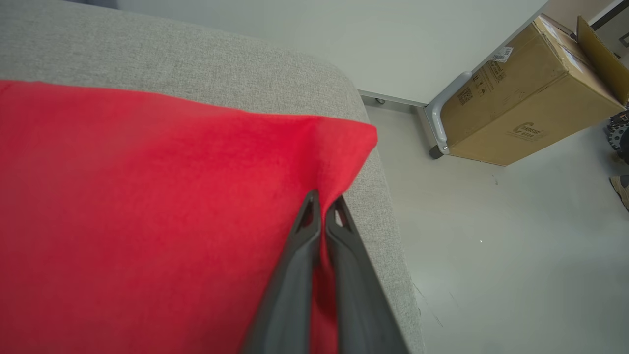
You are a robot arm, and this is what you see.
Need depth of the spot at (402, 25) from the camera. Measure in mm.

about 562 mm

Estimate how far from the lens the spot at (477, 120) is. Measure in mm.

about 815 mm

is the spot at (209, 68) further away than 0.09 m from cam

yes

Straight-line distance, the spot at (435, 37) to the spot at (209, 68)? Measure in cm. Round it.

about 63 cm

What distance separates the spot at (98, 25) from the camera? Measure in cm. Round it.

about 18 cm

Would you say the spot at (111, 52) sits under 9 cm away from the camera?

no

